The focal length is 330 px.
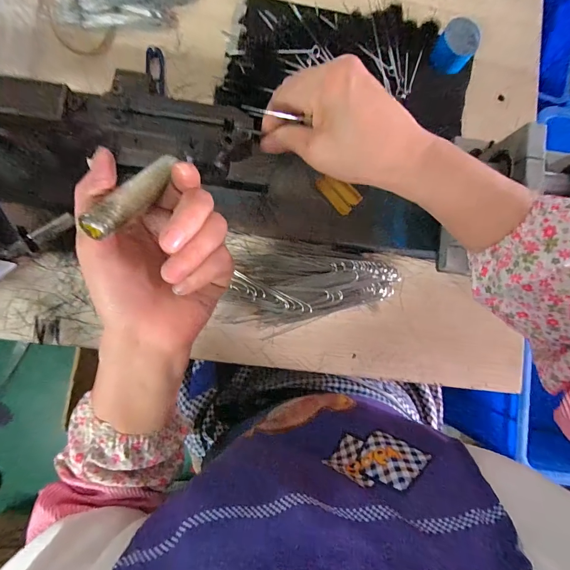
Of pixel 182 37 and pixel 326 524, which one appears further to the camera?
pixel 182 37

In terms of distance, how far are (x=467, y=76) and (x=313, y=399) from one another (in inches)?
18.56

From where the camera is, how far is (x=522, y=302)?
240 millimetres

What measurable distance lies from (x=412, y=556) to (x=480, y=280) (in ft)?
0.582

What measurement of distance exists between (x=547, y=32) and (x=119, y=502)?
1.443 m

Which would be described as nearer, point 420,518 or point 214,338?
point 420,518

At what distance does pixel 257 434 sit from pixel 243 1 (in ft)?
1.728

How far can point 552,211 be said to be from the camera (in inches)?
8.17

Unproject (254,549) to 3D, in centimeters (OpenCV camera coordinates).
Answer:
(-1.7, 14.7, 18.2)

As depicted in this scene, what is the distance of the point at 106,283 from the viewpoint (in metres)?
0.202

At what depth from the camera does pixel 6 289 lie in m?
0.391

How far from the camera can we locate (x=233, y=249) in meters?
0.416

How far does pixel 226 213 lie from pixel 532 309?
11.66 inches

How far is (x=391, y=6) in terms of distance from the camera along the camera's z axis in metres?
0.413

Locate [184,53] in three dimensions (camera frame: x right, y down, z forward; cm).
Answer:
(-13.1, -30.0, 42.5)

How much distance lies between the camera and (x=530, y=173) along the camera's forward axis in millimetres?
254

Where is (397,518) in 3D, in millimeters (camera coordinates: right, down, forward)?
(65, 135, 190)

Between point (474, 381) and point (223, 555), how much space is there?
0.373 meters

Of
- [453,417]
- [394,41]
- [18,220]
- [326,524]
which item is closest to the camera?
[326,524]

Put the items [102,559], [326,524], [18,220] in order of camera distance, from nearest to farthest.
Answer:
[326,524], [102,559], [18,220]

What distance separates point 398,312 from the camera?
0.431 metres

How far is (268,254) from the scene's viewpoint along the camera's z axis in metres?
0.407

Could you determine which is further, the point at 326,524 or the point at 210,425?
the point at 210,425
